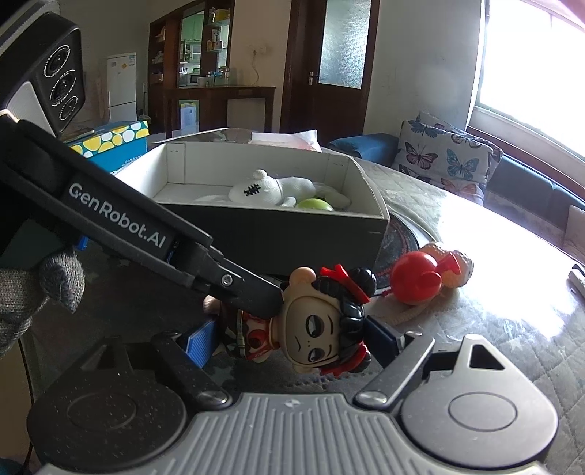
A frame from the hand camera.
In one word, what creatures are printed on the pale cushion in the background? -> Butterflies
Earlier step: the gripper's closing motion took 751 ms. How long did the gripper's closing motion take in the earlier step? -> 751 ms
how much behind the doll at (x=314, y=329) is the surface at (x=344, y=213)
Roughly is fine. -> 9 centimeters
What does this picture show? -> A black gripper is at a colorful toy with faces on it on a table, with a box holding a white plush toy behind it and a bright window to the right.
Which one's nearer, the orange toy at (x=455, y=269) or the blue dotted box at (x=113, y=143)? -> the orange toy
